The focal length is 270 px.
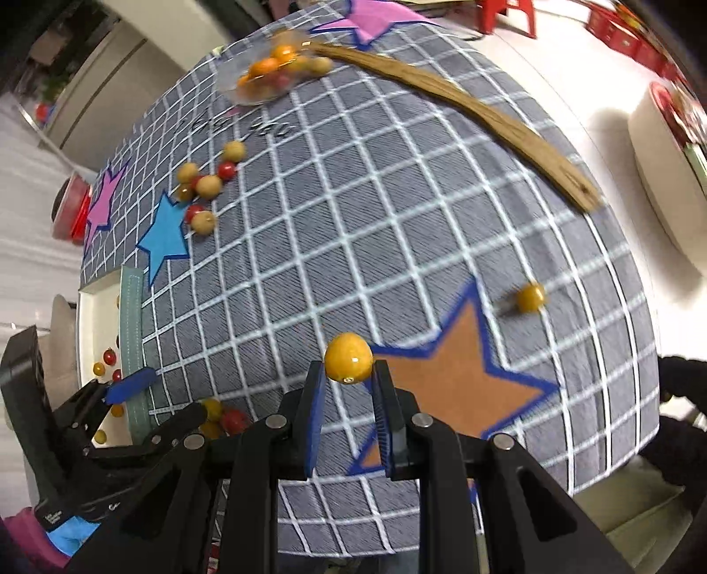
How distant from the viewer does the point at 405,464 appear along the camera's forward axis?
0.202 ft

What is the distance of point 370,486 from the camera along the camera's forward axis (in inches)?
6.72

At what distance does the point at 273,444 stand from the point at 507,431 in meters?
0.17

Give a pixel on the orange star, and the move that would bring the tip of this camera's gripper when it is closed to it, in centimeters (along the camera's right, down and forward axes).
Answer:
[446,389], offset (6.6, 2.3, 3.9)

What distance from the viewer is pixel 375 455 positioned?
17.4 cm

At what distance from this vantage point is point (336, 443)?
7.25 inches

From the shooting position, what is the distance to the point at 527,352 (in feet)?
0.50

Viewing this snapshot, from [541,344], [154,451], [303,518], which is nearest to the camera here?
[154,451]

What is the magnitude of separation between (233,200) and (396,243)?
0.545 feet

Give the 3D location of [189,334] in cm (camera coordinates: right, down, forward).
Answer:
(-15.8, 3.3, 23.8)

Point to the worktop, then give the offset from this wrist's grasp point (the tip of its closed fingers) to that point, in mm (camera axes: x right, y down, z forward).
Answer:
(397, 212), offset (37, -103, 64)

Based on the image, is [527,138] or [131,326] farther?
[131,326]

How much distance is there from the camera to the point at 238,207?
0.24 metres

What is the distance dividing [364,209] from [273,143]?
13.2 cm

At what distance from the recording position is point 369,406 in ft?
0.60

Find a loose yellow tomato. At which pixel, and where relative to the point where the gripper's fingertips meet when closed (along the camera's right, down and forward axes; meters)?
[530, 298], offset (0.118, -0.038, 0.019)

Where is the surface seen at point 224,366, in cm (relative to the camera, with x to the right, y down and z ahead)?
(-11.0, 5.9, 22.1)

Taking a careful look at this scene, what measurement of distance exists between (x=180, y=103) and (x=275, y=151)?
33.6cm

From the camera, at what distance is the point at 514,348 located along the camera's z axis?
158 millimetres

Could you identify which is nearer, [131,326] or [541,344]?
[541,344]
